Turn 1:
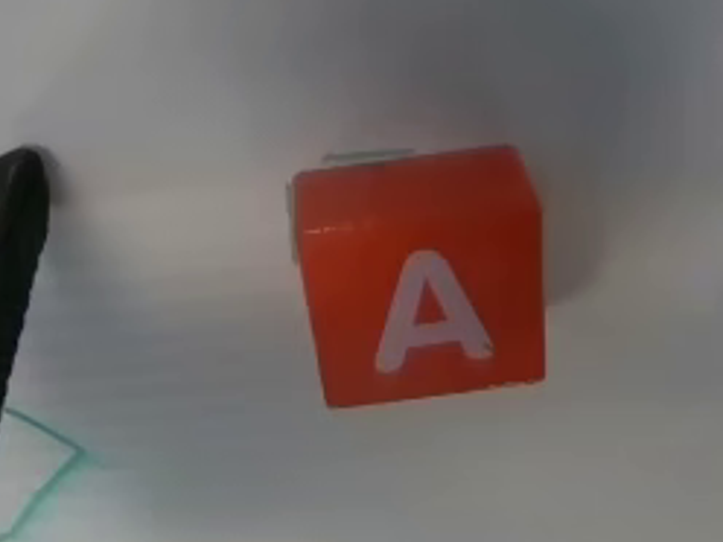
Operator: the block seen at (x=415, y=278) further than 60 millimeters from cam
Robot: yes
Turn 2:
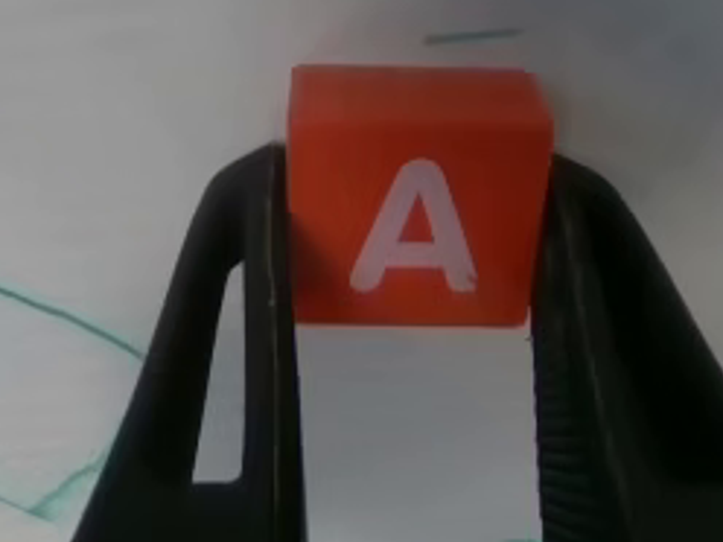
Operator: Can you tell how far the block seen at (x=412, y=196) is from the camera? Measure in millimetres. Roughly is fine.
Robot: Close to 107 millimeters.
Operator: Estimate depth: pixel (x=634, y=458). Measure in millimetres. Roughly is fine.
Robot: Approximately 80 millimeters.
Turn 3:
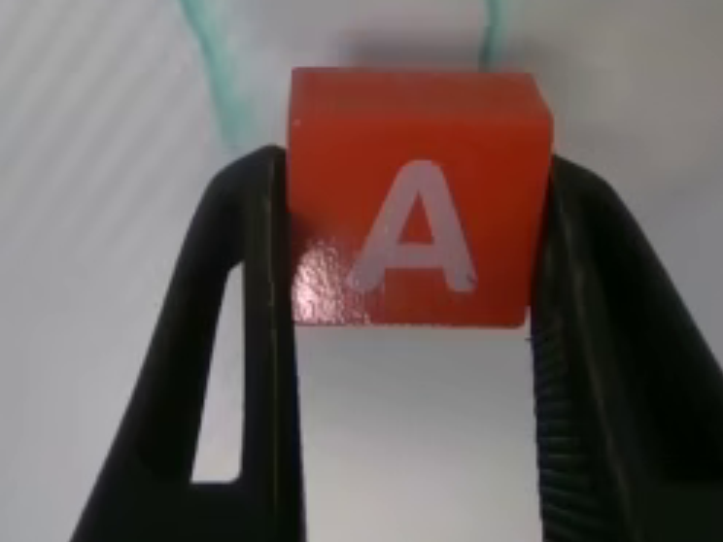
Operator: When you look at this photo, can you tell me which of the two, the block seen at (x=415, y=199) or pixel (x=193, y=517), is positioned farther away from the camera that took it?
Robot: Probably the block seen at (x=415, y=199).
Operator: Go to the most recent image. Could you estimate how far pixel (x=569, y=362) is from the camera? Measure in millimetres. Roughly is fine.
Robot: Its depth is about 93 millimeters.
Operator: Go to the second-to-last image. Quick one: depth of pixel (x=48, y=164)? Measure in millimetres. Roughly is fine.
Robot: Looks like 119 millimeters.
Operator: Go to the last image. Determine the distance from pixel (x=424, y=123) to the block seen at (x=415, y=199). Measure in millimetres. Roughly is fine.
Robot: approx 9 millimeters
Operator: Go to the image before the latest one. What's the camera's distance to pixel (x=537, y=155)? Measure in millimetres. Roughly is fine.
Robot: Close to 105 millimeters.
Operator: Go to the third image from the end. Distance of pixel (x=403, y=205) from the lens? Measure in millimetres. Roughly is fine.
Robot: The depth is 114 millimeters.
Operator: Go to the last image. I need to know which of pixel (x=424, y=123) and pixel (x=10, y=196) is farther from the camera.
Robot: Farther: pixel (x=10, y=196)
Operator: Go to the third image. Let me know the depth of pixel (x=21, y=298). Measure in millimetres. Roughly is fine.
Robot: 152 millimeters, roughly.
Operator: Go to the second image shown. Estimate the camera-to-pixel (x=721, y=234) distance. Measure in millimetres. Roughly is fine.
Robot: Depth: 125 millimeters.
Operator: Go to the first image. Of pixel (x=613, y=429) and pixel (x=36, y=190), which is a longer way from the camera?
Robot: My answer is pixel (x=613, y=429).
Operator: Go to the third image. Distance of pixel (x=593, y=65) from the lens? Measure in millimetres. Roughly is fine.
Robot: Around 138 millimeters.
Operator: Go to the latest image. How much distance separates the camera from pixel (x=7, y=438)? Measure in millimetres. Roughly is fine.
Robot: Roughly 166 millimeters from the viewpoint.
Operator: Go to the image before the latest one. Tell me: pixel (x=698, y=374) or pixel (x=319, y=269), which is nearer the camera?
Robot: Pixel (x=698, y=374), I think.
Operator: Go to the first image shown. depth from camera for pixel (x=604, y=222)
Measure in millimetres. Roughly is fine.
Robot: About 133 millimeters from the camera.
